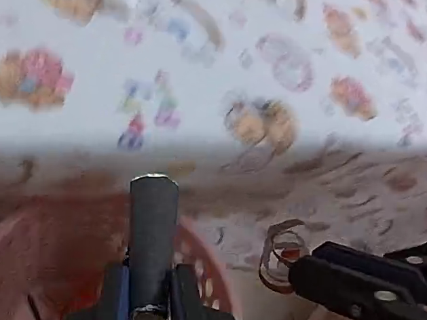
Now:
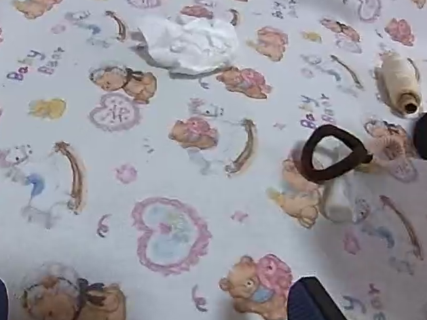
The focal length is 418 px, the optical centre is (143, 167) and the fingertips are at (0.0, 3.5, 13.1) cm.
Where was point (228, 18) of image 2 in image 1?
out of view
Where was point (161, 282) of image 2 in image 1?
out of view
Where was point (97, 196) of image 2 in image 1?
out of view
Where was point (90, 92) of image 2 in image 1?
out of view
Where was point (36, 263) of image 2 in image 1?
out of view
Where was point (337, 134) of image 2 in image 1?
out of view
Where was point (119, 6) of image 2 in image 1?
out of view
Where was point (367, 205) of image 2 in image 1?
[155, 3]
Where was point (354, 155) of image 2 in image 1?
out of view
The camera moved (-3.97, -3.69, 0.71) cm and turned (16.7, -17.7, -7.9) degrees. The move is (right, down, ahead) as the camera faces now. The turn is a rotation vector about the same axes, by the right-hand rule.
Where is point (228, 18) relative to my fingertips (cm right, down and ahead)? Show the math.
In image 1: out of view, so can't triangulate
Estimated depth ≈ 29.4 cm
Right of the camera ≈ 6.3 cm
Down from the camera ≈ -11.2 cm
Offset = (right, down, depth) - fingertips = (6.3, -11.2, 29.4) - (0.0, 3.5, 13.1) = (6.3, -14.7, 16.3) cm
Is that point where the fingertips would close? no
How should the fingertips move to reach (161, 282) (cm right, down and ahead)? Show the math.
In image 1: out of view, so can't triangulate
Estimated depth ≈ 15.3 cm
Right of the camera = (x - centre x) · depth / focal length = (161 - 143) · 15.3 / 418 = 0.7 cm
Down from the camera = (y - centre y) · depth / focal length = (282 - 167) · 15.3 / 418 = 4.2 cm
Offset = (right, down, depth) - fingertips = (0.7, 4.2, 15.3) - (0.0, 3.5, 13.1) = (0.7, 0.7, 2.2) cm
Is that point where the fingertips would close? no
